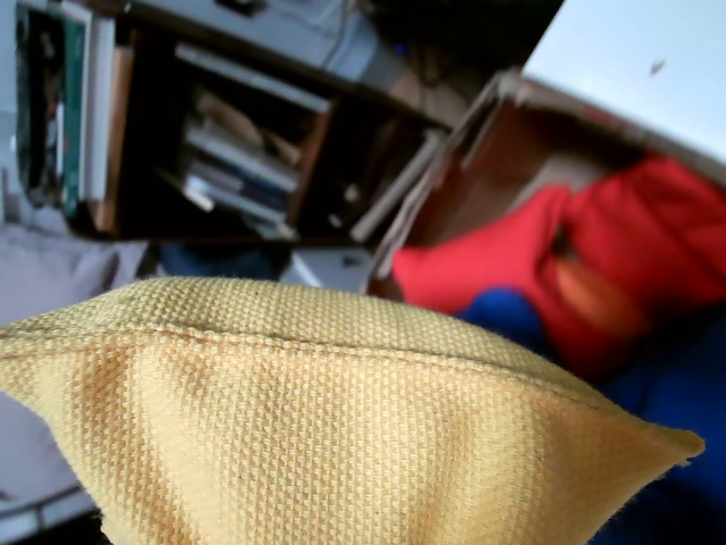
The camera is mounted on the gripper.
Question: Depth estimate for pixel column 95, row 257, please. I need it in inches. Round it.
Answer: 29 inches

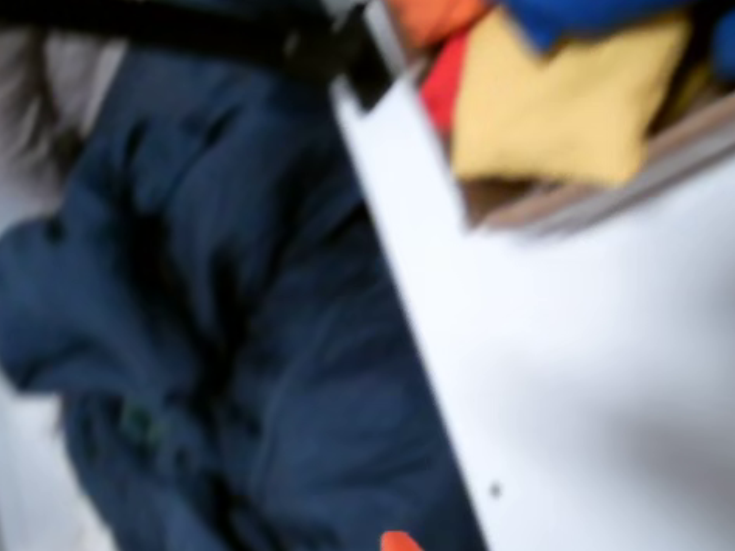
Question: Depth estimate for pixel column 366, row 371, please. I need it in inches. Round it.
Answer: 15 inches

